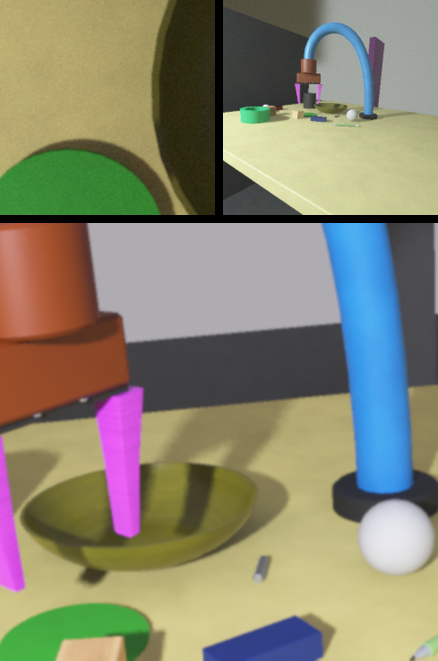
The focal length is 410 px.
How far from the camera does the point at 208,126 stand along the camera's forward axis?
7.62 inches

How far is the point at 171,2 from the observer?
159mm

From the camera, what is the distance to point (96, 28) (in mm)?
199

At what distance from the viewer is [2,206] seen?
0.20 metres
